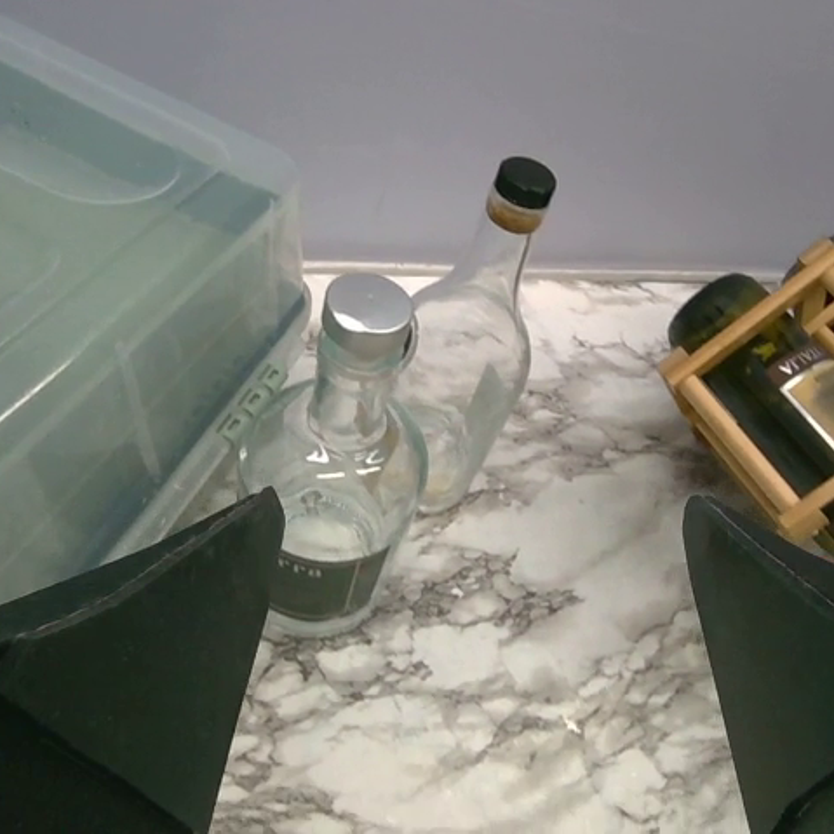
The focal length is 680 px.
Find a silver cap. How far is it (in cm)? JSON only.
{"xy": [364, 312], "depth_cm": 25.3}
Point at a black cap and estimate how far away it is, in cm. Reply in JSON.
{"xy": [524, 181], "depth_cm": 31.3}
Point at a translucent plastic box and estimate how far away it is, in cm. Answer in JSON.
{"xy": [129, 302], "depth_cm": 26.3}
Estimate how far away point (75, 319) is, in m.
0.25
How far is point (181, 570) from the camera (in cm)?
10.4
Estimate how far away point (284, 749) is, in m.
0.37
